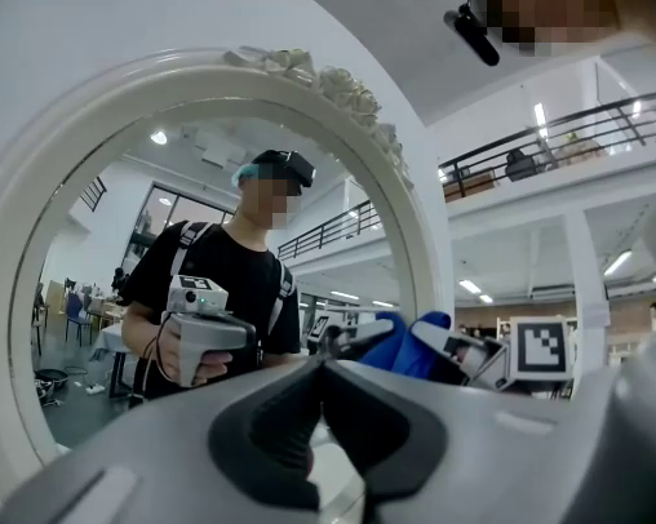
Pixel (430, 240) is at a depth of 12.4 inches.
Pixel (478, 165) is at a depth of 100.9 inches.
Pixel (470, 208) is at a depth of 84.2 inches.
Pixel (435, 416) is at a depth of 1.9 inches.
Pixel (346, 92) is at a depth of 8.7 inches.
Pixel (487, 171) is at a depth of 89.6 inches.
